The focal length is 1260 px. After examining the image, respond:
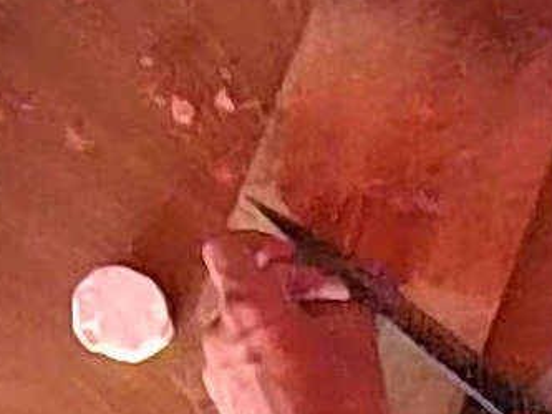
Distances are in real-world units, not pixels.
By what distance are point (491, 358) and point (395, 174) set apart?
0.100 m

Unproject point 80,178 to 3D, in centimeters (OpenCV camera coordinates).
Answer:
(-9.9, -1.5, 64.8)

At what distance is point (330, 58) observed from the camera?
0.625 m

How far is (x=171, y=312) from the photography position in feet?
2.052

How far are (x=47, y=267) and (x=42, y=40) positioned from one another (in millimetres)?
123

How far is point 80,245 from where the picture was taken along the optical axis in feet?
2.100

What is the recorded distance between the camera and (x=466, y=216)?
0.606 metres

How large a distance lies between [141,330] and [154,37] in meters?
0.157

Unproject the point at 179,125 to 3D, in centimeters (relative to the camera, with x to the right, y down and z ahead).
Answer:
(-4.9, -4.2, 65.1)

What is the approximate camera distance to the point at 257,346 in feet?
1.707

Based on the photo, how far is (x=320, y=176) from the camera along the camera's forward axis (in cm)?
61.9

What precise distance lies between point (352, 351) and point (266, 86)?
6.59 inches

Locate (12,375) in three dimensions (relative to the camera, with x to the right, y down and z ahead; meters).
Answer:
(-0.130, 0.083, 0.635)

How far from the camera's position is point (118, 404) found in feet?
2.032

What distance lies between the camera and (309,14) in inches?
25.44

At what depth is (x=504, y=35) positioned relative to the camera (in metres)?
0.623

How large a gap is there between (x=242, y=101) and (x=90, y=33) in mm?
92

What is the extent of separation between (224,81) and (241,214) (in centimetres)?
7.6
